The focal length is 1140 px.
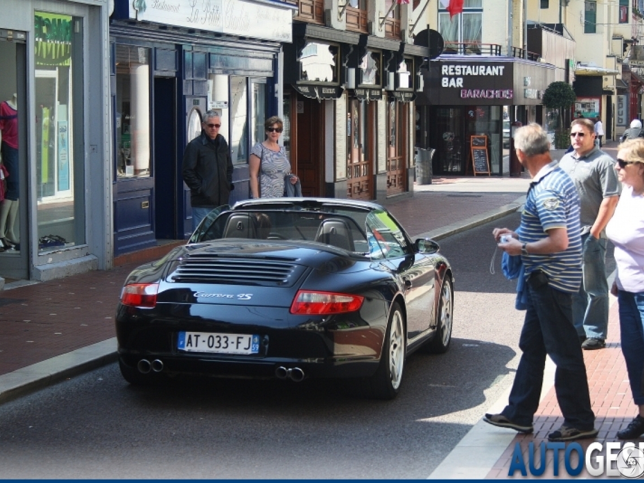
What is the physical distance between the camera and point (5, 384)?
741 cm

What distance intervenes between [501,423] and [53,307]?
5632 mm

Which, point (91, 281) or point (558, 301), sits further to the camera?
point (91, 281)

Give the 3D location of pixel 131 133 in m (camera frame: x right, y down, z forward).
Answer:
(-2.47, -1.40, 14.86)

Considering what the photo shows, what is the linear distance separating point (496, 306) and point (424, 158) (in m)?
21.2

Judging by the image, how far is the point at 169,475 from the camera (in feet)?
18.4

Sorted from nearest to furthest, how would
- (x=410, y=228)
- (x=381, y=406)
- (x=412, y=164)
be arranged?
1. (x=381, y=406)
2. (x=410, y=228)
3. (x=412, y=164)

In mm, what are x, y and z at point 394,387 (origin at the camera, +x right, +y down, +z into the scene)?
(466, 937, 7346)

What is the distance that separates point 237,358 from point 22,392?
162 cm

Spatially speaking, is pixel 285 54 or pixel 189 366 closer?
pixel 189 366

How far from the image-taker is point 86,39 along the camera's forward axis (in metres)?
13.5

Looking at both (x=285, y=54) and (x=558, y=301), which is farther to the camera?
(x=285, y=54)

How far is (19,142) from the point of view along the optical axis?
12.5 metres

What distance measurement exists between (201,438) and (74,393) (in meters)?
1.50

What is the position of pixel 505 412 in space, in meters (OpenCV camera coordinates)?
(1.03, 0.96, 6.39)

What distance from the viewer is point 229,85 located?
17.8m

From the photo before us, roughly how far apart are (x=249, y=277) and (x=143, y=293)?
671 mm

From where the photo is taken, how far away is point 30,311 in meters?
10.5

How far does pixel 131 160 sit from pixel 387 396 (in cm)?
839

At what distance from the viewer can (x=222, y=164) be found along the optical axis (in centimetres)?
1240

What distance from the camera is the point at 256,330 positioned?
22.0ft

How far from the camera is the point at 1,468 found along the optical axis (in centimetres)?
575

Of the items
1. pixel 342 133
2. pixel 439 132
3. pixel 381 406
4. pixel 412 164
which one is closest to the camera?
pixel 381 406
